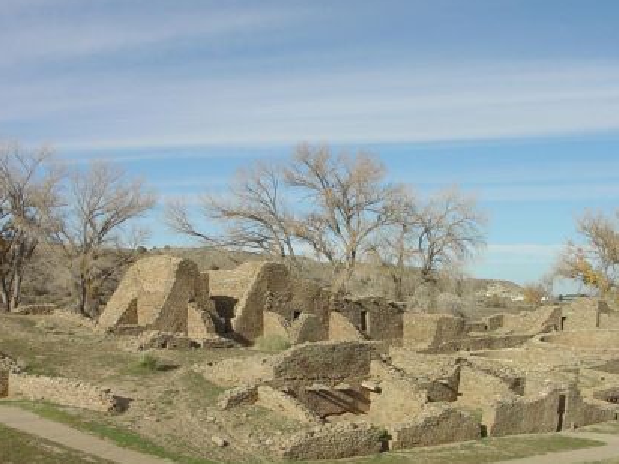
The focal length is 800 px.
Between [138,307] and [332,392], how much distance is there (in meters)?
10.5

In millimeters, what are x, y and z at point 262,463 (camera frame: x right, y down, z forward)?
(-1062, 5182, 17623)

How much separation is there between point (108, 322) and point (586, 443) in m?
17.6

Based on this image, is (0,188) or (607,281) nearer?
(0,188)

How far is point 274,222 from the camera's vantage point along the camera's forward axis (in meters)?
47.1

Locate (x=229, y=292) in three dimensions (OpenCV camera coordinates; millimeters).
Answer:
(-3408, 2560, 33837)

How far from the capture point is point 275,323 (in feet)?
105

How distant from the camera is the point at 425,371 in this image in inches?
1029

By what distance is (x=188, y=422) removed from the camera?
19532 mm

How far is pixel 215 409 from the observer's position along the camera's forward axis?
20584 millimetres

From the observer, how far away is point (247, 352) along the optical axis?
28.0m

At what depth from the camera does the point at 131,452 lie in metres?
17.0

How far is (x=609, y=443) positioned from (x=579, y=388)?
553cm

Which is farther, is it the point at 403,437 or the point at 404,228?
the point at 404,228

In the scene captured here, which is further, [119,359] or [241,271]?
[241,271]

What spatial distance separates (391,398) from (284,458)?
5.52 m

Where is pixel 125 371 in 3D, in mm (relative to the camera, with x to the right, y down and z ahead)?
(-5530, 4202, 23845)

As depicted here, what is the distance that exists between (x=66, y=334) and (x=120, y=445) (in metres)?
11.8

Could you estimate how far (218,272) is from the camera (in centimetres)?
3477

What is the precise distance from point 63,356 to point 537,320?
30726 millimetres

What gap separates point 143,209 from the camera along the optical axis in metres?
44.3

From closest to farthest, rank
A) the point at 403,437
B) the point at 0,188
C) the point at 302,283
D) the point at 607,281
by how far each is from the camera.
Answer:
the point at 403,437
the point at 302,283
the point at 0,188
the point at 607,281

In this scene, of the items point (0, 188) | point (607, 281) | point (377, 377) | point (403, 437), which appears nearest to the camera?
point (403, 437)
